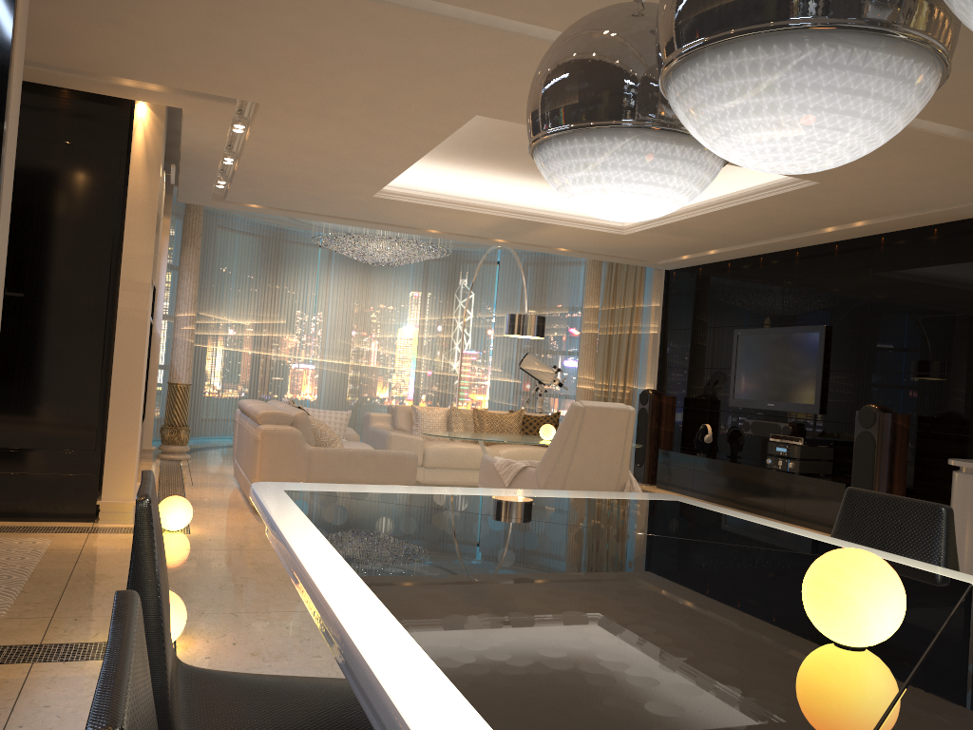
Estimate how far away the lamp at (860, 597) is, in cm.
110.2
